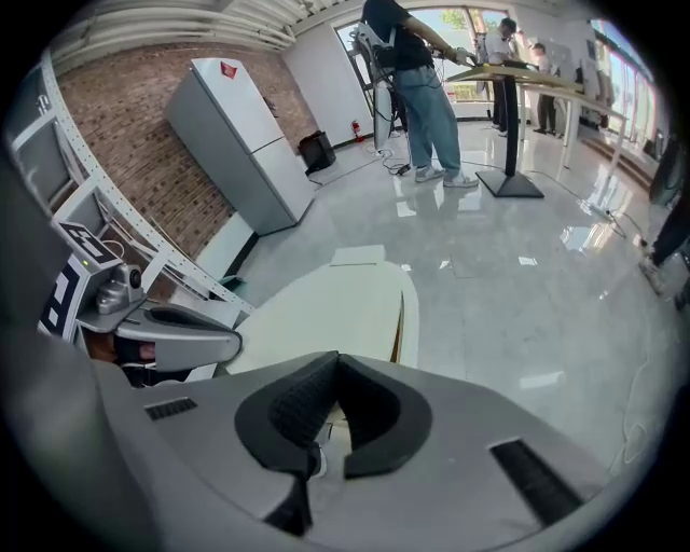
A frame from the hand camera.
Q: What distance is the spot at (399, 128) from the camera at in inches? Just the number.
A: 101.8
Q: Estimate how far from the lens the spot at (211, 246) is. Answer in inches. Just the number.
A: 45.1
Q: Give a pixel on the grey fridge, and its distance along the optical axis in inches.
A: (236, 141), 30.8 inches
